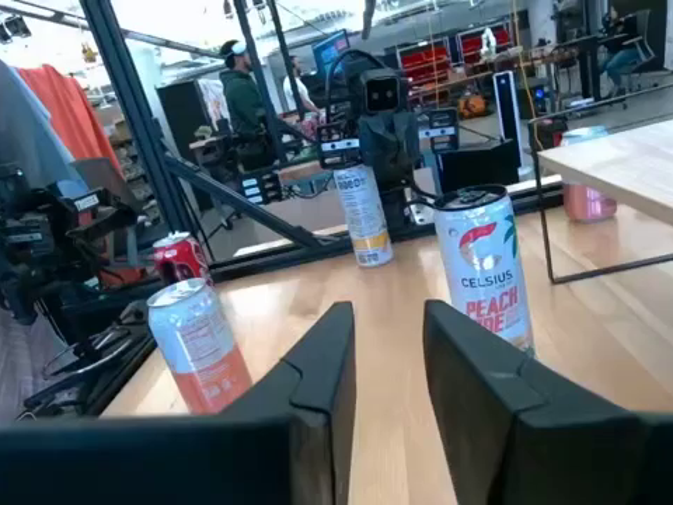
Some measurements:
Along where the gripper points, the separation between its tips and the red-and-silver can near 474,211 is 20.7 centimetres.
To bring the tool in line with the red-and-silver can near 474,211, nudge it right.
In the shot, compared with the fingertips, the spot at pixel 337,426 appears lower.
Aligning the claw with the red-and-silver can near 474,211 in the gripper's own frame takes 7.8 centimetres right and 2.8 centimetres down.
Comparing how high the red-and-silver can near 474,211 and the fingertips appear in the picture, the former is higher.
